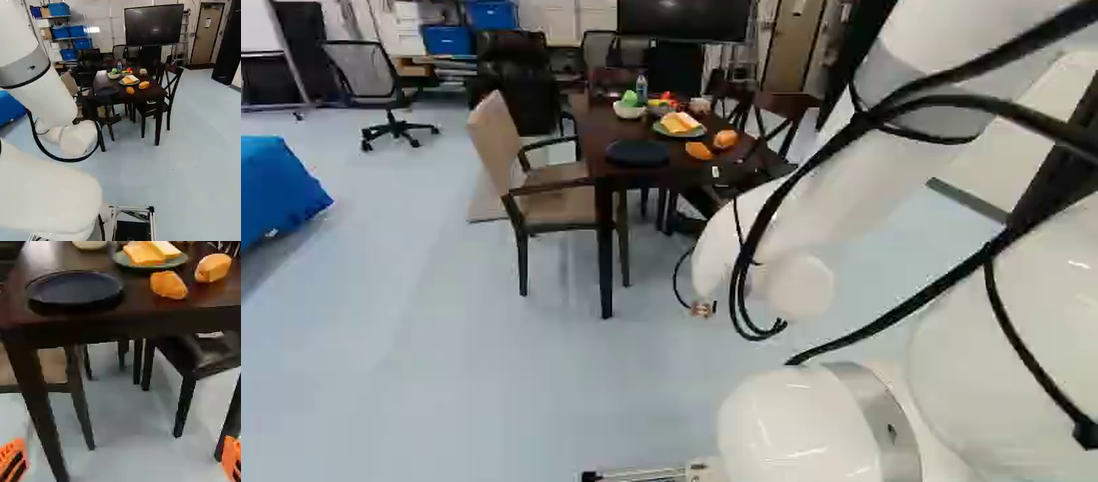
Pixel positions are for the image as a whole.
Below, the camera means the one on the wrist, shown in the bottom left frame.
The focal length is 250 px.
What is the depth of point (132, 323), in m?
0.58
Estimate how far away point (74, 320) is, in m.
0.54
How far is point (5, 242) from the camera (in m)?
2.52
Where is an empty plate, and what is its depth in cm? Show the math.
Location: (74, 288)
Endpoints: (27, 294), (122, 289)
Size in pixels = sqrt((122 - 27)^2 + (294 - 289)^2) = 95 px
True size ≈ 23.2 cm
Depth = focal length * true size / size in pixels = 250 * 23.2 / 95 = 61.1 cm
